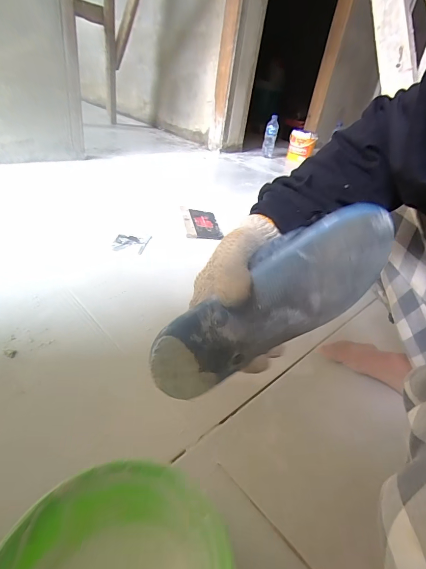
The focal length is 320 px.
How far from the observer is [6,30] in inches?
40.34

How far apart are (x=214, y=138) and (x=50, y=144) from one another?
35.40 inches

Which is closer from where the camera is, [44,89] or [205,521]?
[205,521]

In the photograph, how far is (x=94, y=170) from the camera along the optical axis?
1.438 metres

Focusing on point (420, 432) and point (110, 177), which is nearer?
point (420, 432)

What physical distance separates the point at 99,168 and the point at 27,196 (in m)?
0.341

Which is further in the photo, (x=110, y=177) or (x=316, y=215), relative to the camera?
(x=110, y=177)

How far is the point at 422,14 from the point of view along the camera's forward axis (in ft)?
2.629

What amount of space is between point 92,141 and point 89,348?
4.720 feet

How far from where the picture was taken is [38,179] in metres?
1.281

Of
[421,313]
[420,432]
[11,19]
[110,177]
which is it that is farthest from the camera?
[110,177]

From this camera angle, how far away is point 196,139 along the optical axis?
1988 millimetres

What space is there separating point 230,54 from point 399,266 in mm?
1605

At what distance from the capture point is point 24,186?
125.6 centimetres

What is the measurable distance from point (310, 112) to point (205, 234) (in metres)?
1.792

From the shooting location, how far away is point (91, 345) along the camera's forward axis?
0.515 metres

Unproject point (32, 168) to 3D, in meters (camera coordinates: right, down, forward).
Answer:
(-0.700, -0.451, 1.249)

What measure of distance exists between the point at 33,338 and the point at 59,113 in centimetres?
110.1

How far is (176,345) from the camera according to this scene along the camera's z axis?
250 mm

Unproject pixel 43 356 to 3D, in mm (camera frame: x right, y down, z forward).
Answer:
(-254, 108, 482)

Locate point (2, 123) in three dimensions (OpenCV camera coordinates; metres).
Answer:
(-0.729, -0.557, 1.115)

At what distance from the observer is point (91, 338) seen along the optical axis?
52.7 centimetres

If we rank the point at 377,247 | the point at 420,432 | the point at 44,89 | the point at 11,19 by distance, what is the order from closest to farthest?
the point at 420,432
the point at 377,247
the point at 11,19
the point at 44,89
